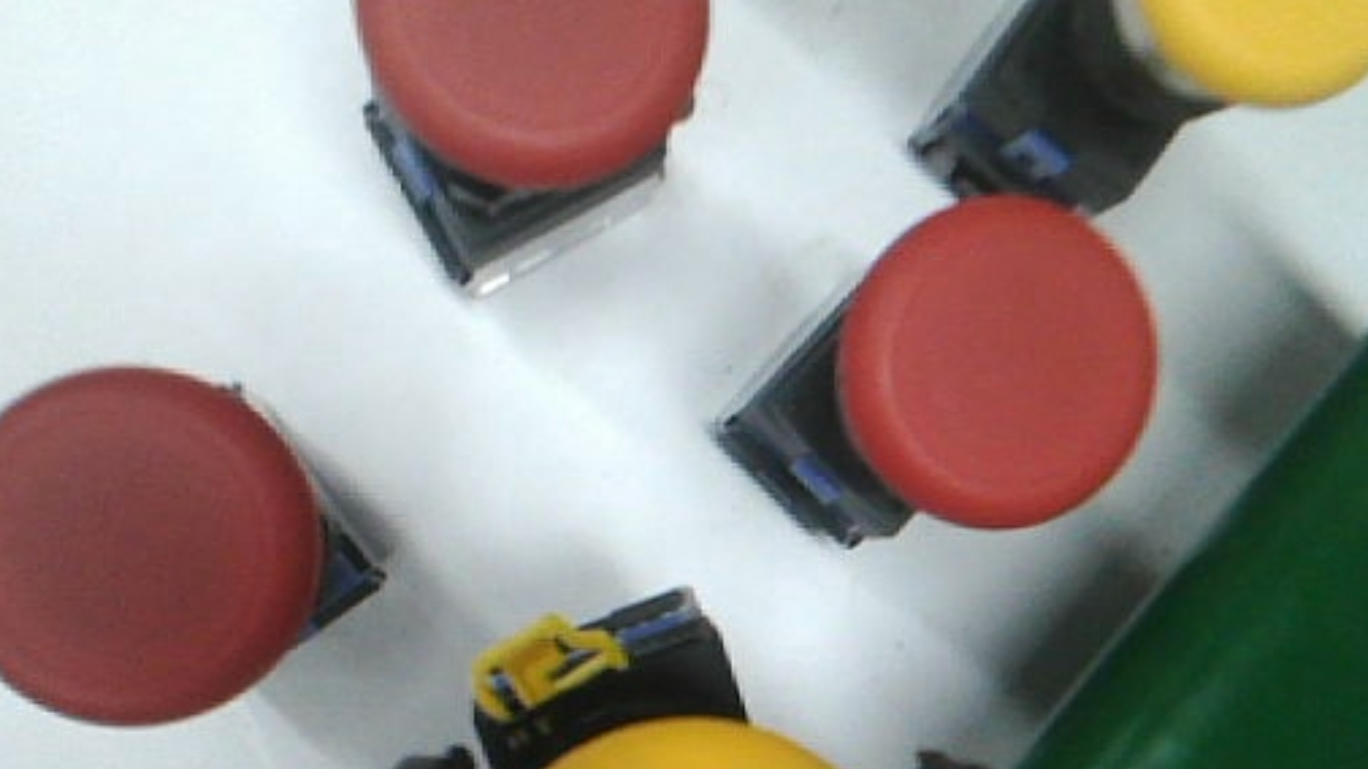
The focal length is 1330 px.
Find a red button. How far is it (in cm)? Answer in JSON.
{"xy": [131, 523], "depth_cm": 14.0}
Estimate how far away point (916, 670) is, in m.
0.233
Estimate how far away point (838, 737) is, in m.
0.231
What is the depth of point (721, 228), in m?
0.225
